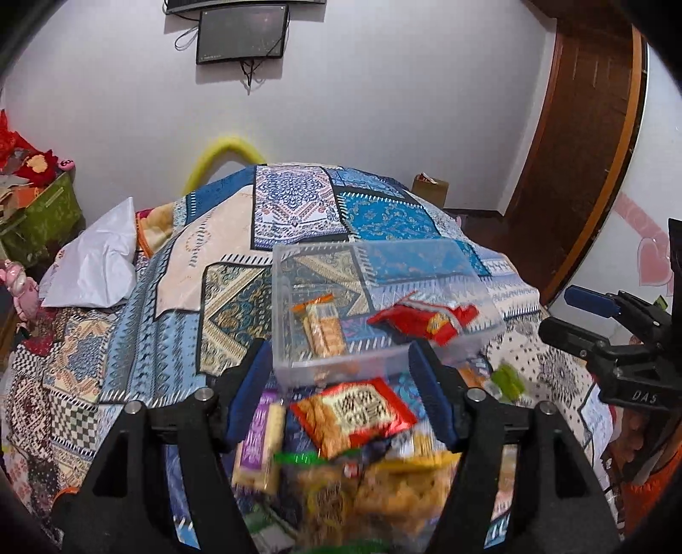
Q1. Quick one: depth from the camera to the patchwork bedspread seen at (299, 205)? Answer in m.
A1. 0.492 meters

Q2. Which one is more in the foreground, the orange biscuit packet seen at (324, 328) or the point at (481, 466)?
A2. the point at (481, 466)

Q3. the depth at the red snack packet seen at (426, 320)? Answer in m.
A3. 0.263 meters

